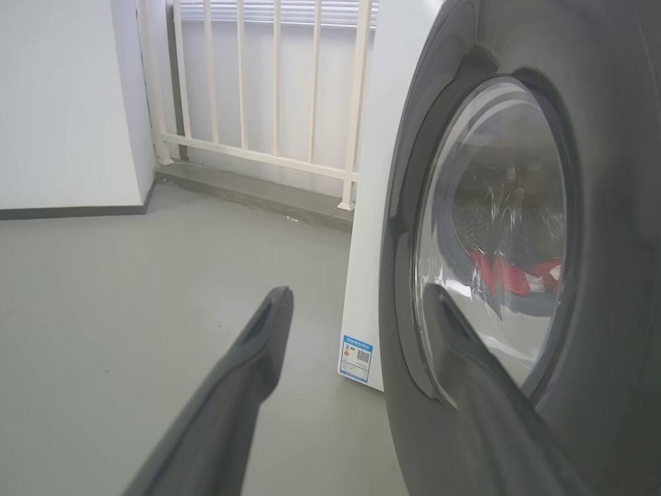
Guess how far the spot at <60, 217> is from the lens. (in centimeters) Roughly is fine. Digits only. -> 148
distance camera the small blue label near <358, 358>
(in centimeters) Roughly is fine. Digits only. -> 71
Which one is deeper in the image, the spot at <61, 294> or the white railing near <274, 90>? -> white railing near <274, 90>
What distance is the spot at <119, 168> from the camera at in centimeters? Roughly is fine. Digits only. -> 146
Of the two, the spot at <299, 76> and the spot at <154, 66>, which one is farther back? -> spot at <154, 66>
